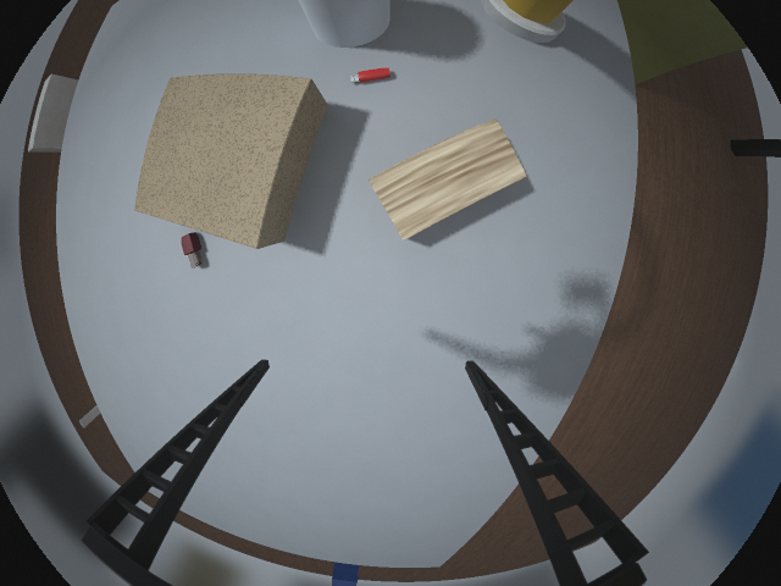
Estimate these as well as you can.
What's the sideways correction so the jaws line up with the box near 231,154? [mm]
Should be 99 millimeters left.
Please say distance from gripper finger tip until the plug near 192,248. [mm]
That's about 213 millimeters.
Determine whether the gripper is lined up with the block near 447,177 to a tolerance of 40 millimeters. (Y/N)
N
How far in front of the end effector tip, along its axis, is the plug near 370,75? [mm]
Still 111 millimeters.
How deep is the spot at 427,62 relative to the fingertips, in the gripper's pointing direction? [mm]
Approximately 118 millimeters.
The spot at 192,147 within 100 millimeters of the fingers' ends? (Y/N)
N
